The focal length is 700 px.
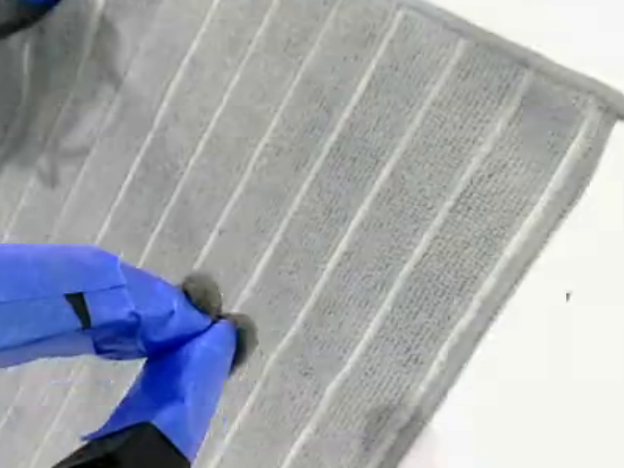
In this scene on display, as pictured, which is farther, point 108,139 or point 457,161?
point 108,139

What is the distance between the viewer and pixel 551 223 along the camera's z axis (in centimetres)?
21.7

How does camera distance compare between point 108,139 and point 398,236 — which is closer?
point 398,236

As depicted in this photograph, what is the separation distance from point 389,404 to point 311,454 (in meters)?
0.04

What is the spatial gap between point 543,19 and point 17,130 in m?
0.24

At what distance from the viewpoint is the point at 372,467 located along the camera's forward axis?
0.24 meters

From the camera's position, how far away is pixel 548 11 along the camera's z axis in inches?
8.80

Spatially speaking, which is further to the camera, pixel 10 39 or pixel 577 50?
pixel 10 39

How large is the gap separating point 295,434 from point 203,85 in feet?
0.46

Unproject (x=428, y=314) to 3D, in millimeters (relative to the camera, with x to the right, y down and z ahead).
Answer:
(38, 26, 231)

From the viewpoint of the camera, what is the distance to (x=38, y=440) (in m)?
0.31

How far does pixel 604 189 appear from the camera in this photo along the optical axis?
0.21 metres

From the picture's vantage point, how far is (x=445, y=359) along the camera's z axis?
228 mm

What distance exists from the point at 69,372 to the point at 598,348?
21.5 centimetres

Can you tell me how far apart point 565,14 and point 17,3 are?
246 millimetres

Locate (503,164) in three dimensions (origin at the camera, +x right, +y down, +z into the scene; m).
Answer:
(0.060, -0.022, 0.224)

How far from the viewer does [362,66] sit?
252 mm

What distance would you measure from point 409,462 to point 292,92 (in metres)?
0.14

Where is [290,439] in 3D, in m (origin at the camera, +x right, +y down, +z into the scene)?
(-0.008, 0.074, 0.251)

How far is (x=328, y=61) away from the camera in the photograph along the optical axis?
0.850ft

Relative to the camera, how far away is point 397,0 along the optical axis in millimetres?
249
